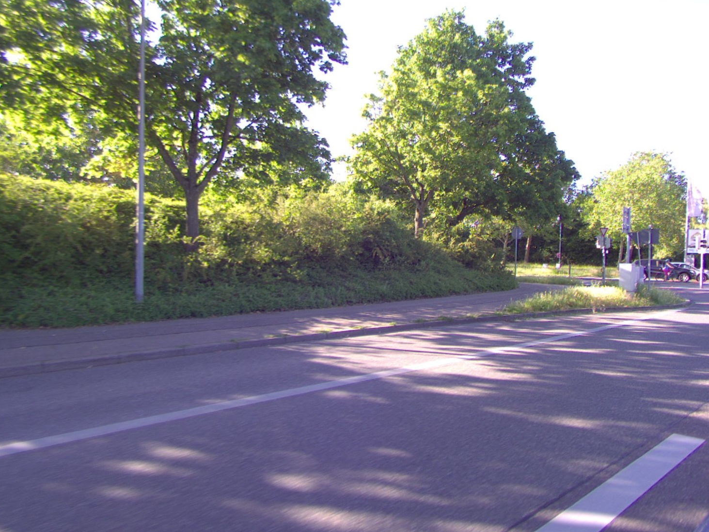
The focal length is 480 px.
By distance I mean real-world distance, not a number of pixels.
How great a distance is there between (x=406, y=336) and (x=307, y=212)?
8.40 m

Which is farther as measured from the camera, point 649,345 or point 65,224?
point 65,224

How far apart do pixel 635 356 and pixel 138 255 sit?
32.8 ft

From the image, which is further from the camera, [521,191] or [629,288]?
[521,191]

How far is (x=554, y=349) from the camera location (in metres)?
8.63

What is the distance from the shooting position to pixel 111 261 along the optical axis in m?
11.6

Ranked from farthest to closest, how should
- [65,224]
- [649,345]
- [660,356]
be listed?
[65,224]
[649,345]
[660,356]

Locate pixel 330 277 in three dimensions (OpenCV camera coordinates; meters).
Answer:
(-0.76, 0.35, 15.25)

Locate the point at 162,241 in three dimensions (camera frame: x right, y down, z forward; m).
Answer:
(-5.24, -0.63, 13.07)

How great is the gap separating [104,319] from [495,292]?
1409 centimetres

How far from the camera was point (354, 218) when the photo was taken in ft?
55.4

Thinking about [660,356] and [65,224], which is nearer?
[660,356]

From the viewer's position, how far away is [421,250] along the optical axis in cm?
1926

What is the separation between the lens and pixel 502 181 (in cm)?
2374

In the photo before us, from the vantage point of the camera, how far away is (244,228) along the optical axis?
53.7 feet

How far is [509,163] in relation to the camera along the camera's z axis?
2389 cm

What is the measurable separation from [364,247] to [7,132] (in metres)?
10.9

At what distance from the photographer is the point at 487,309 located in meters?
14.1

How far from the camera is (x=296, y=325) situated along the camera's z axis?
411 inches

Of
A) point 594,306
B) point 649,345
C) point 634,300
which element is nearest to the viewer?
point 649,345

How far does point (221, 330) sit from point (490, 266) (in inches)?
588

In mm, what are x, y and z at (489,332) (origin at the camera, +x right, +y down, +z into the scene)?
(2997, 1424, 10785)

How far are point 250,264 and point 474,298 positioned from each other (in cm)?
784
